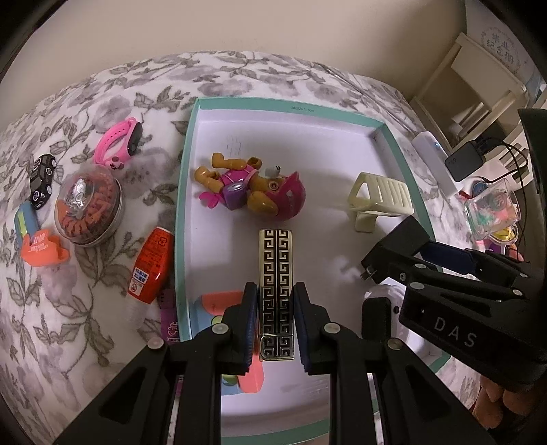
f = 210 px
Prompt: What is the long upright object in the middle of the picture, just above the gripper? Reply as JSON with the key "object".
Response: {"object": "gold-and-black patterned bar"}

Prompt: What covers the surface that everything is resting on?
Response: A grey and white leaf-patterned cloth

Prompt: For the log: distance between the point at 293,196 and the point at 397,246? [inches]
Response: 3.4 in.

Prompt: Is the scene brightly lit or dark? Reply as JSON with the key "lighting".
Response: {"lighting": "brightly lit"}

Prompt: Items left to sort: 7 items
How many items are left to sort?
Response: 7 items

